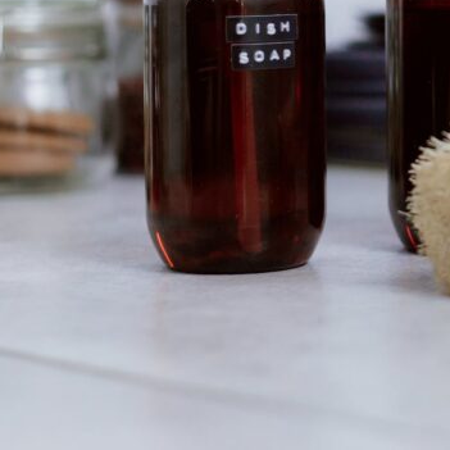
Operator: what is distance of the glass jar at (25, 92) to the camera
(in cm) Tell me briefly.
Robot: The glass jar at (25, 92) sits about 113.8 centimetres away.
